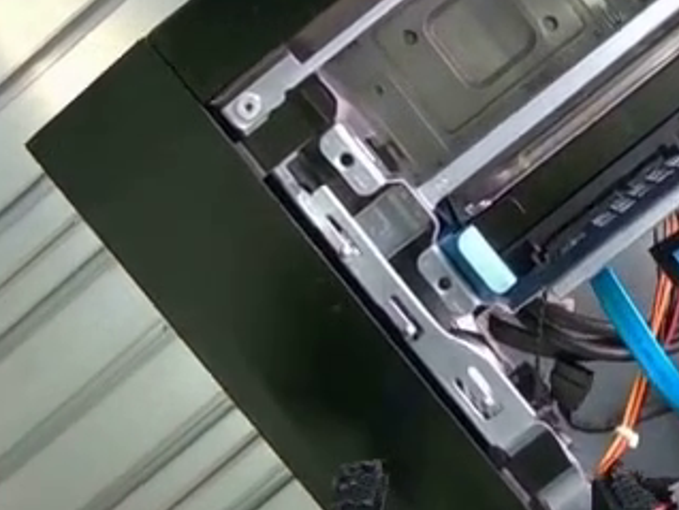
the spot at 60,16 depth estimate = 35.2 centimeters
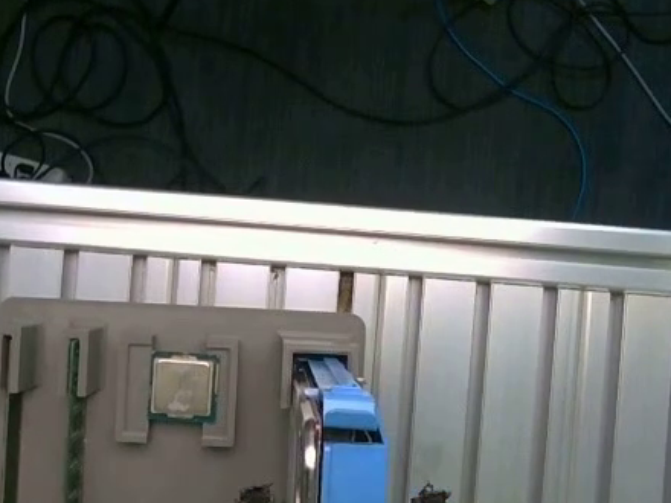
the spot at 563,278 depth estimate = 35.7 centimeters
